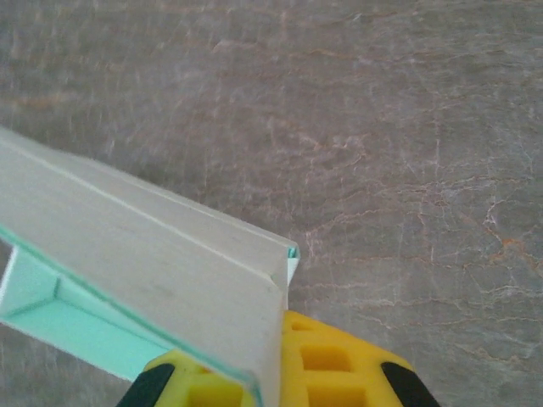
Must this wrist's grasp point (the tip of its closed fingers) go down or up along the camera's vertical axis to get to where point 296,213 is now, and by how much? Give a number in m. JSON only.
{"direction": "up", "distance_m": 0.026}

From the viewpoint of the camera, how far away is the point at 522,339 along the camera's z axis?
234 mm

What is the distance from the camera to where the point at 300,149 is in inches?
10.47

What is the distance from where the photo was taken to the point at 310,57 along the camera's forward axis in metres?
0.289

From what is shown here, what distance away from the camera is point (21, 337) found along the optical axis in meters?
0.224

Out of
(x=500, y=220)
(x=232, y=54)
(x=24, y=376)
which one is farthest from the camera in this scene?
(x=232, y=54)

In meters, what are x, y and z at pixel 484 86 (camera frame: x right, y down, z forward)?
(0.183, -0.100, 0.287)

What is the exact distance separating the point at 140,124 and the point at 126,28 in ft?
0.314

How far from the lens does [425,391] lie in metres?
0.056

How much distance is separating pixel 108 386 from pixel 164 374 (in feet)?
0.666

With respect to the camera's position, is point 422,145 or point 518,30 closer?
point 422,145

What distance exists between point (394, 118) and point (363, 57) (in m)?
0.063

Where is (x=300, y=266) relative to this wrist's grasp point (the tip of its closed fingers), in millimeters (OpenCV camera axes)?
(18, 13, 149)

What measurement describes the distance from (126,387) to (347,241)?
0.596 feet

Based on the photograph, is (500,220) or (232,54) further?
(232,54)

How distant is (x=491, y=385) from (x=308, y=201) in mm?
179

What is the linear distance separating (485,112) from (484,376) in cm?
20.7

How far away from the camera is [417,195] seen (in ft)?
0.851

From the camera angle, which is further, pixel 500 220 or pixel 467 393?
pixel 500 220

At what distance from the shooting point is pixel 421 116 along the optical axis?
10.93 inches

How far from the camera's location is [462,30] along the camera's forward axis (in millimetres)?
302

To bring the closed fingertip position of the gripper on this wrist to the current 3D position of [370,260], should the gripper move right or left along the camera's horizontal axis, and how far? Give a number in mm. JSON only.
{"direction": "right", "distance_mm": 70}

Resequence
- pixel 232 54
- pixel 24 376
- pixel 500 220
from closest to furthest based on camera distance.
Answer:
pixel 24 376
pixel 500 220
pixel 232 54

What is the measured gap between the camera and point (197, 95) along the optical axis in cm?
27.5

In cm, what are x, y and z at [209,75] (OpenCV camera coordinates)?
(-5.6, -10.7, 28.1)

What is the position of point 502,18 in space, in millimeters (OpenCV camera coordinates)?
(213, -171, 307)

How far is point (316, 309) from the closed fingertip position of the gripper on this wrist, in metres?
0.151
